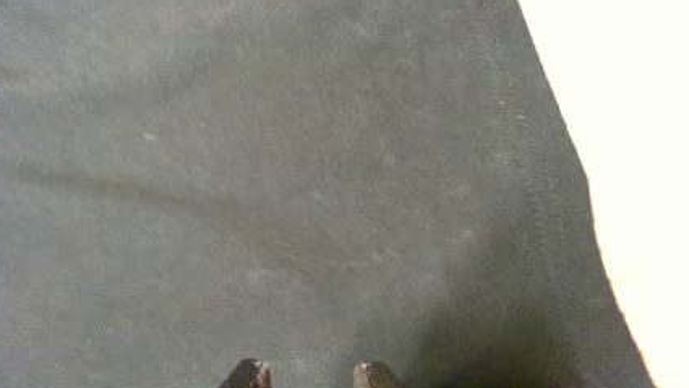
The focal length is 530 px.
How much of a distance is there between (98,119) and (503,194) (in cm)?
15.4

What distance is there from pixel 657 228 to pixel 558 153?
0.036 m

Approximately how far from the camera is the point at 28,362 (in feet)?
0.594

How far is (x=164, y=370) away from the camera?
0.568ft

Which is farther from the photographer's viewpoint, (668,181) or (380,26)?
(380,26)

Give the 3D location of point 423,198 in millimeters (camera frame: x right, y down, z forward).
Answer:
(26, 2, 175)

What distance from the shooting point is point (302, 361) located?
16.7 cm

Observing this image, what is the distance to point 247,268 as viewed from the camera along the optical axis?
178 millimetres

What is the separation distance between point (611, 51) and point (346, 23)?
0.090 meters

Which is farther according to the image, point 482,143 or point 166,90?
point 166,90

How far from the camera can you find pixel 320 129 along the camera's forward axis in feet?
0.611

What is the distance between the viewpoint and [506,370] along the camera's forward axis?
0.159m

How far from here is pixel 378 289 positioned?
0.169m

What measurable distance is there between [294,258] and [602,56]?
12.2 centimetres

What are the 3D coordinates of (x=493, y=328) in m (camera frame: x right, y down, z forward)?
(0.045, 0.041, 0.162)

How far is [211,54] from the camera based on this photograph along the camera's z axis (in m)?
0.201

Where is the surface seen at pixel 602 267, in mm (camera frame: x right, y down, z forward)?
(77, 22, 162)

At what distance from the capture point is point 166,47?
20.5cm

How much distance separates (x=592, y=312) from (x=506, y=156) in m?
0.053

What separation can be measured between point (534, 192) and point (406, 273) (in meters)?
0.048
